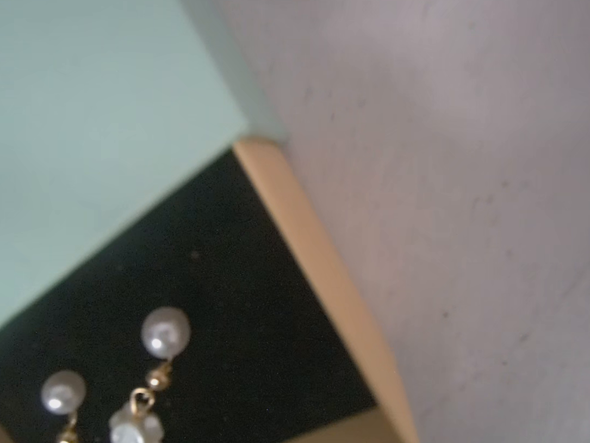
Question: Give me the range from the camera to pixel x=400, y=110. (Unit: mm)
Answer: From the viewpoint of this photo, pixel x=400, y=110 is 73 mm away.

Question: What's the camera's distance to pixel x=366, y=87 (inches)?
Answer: The camera sees pixel x=366, y=87 at a depth of 2.9 in.

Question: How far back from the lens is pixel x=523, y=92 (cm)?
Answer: The camera is separated from pixel x=523, y=92 by 7.3 cm.

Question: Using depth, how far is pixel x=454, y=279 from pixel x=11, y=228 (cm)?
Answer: A string stretched from pixel x=454, y=279 to pixel x=11, y=228 would measure 8.0 cm.

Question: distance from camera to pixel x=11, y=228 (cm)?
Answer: From where the picture was taken, pixel x=11, y=228 is about 4.8 cm away.

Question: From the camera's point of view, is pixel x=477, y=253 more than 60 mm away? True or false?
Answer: True

